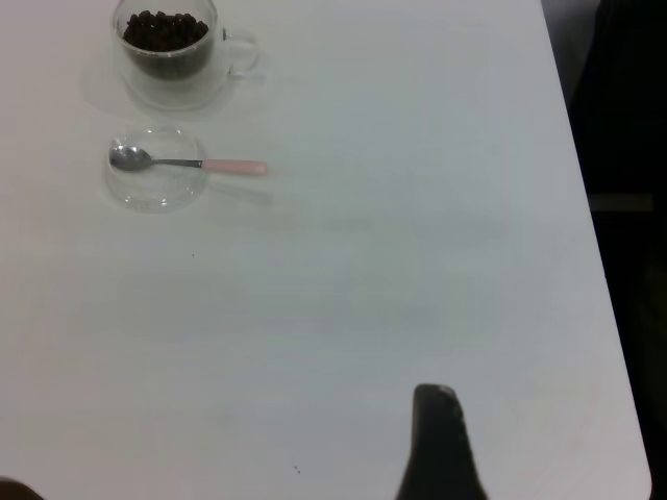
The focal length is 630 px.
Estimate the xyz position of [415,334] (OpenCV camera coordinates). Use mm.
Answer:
(67, 61, 490)

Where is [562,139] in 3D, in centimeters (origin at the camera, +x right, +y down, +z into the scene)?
(21.6, -10.8, 59.0)

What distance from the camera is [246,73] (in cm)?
60.6

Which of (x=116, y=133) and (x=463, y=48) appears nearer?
(x=116, y=133)

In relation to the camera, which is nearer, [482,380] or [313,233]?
[482,380]

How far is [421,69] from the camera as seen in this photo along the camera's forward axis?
62.1cm

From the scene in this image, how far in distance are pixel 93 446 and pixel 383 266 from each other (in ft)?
0.83

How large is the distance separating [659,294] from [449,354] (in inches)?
11.18

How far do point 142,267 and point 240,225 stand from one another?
0.278 ft

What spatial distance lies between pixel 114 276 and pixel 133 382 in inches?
3.50

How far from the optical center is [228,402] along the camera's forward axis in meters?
0.46

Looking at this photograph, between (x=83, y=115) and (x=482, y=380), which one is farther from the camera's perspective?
(x=83, y=115)

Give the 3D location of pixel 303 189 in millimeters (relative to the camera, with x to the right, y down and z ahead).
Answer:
(-21, -58, 548)

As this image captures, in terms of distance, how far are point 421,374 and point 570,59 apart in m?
0.63

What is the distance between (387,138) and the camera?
0.58 metres

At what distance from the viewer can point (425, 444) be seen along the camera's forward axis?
0.326 ft

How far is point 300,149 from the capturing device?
56.8cm

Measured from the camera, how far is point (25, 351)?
18.34 inches

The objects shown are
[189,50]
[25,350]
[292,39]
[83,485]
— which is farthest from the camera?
[292,39]

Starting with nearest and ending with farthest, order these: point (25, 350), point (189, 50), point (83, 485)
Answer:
point (83, 485) → point (25, 350) → point (189, 50)

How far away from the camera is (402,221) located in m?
0.54

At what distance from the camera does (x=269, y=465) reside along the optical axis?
17.25 inches

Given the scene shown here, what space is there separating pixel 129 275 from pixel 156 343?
62 millimetres
